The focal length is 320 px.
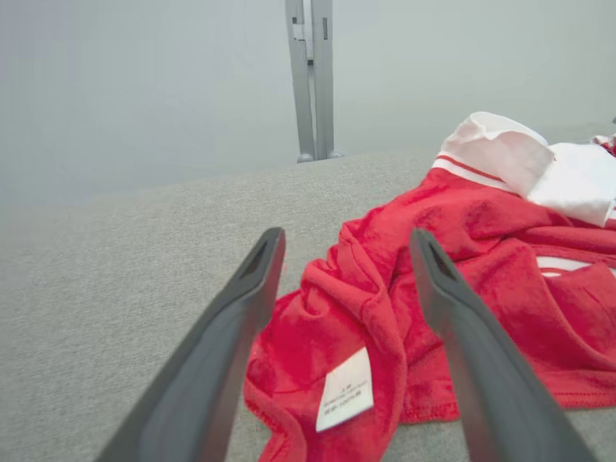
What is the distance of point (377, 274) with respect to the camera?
0.504 feet

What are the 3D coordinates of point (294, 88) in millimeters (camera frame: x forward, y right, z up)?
(619, -26, 284)

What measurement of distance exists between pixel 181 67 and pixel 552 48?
0.810 m

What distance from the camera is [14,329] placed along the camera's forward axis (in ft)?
0.715

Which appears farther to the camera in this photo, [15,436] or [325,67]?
[325,67]

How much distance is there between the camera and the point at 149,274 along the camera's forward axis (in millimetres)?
246

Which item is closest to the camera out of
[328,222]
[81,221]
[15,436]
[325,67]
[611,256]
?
[15,436]

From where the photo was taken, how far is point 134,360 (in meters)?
0.191

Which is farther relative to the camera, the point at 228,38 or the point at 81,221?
the point at 228,38

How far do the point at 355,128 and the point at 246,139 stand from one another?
237 mm

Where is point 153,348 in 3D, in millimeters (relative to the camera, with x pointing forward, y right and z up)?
(196, -91, -70)

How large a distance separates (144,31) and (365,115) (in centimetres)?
42.7

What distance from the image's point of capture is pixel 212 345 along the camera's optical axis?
6.7cm

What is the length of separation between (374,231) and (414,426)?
10.3 centimetres

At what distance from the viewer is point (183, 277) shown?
9.40 inches

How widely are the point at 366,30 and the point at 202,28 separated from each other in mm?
292

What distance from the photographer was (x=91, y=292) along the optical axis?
0.237 meters

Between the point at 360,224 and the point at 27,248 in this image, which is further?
the point at 27,248

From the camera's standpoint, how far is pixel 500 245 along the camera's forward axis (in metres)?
0.180

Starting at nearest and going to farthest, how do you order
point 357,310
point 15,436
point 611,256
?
point 357,310 < point 15,436 < point 611,256

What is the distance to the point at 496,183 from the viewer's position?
0.205 metres

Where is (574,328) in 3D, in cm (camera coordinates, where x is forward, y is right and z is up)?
(15.5, 14.3, -5.3)

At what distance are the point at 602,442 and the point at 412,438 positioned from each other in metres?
0.094
